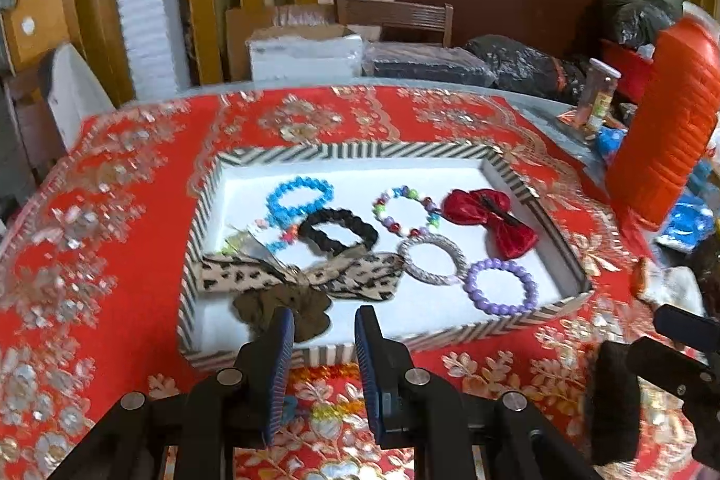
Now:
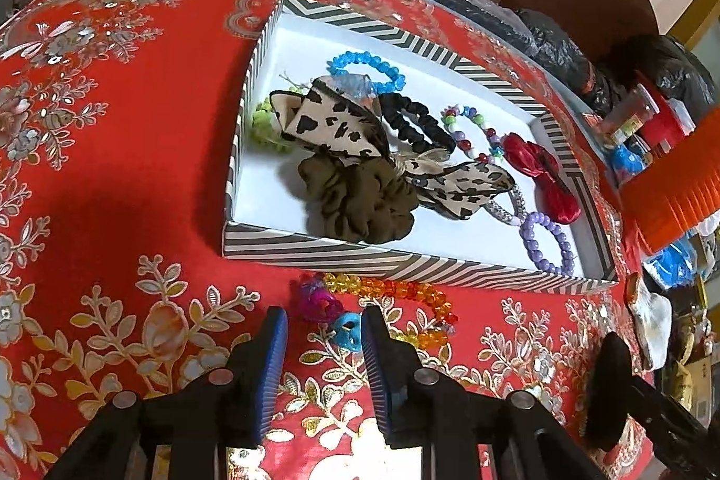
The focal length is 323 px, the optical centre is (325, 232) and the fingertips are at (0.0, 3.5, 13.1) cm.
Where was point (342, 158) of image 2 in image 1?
[253, 291]
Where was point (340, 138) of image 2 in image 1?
[242, 281]
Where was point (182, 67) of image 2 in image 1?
[161, 237]
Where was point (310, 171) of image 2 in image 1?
[238, 305]
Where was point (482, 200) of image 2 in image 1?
[393, 280]
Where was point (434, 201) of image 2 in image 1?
[354, 294]
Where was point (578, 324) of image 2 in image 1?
[558, 349]
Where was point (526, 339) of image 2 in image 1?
[480, 385]
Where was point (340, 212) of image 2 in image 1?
[260, 329]
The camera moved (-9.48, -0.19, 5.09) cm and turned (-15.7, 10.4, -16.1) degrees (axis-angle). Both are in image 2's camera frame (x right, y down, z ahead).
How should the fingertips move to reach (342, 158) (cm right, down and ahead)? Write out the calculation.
In image 1: (253, 291)
Lens distortion: small
Corrected for the turn = (253, 291) rotated by (15.7, -10.4, 16.1) degrees = (187, 171)
Parallax in x = 187 - 342 = -155 px
Pixels from centre = 187 - 325 = -138 px
Depth = (focal length * move right - pixels from centre * move ahead) / parallax = (323 * (-9.48) - (-138) * 5.09) / (-155) = (-3062.04 - (-702.42)) / (-155) = -2359.62 / (-155) = 15.2 cm
Right of the camera = (x - centre x) * depth / focal length = (342 - 325) * 15.2 / 323 = 0.8 cm
Down from the camera = (y - centre y) * depth / focal length = (158 - 232) * 15.2 / 323 = -3.5 cm
From the fingertips = (right, down, depth) - fingertips = (0.8, -3.5, 15.2) - (0.0, 3.5, 13.1) = (0.8, -7.0, 2.1) cm
Between the fingers? no
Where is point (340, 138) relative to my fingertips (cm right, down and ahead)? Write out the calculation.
In image 1: (242, 281)
Lens distortion: small
Corrected for the turn = (242, 281) rotated by (15.7, -10.4, 16.1) degrees = (177, 157)
Parallax in x = 177 - 340 = -163 px
Pixels from centre = 177 - 325 = -148 px
Depth = (focal length * move right - pixels from centre * move ahead) / parallax = (323 * (-9.48) - (-148) * 5.09) / (-163) = (-3062.04 - (-753.32)) / (-163) = -2308.72 / (-163) = 14.2 cm
Right of the camera: about 0.7 cm
Down from the camera: about -4.3 cm
From the fingertips = (right, down, depth) - fingertips = (0.7, -4.3, 14.2) - (0.0, 3.5, 13.1) = (0.7, -7.8, 1.1) cm
Between the fingers? no
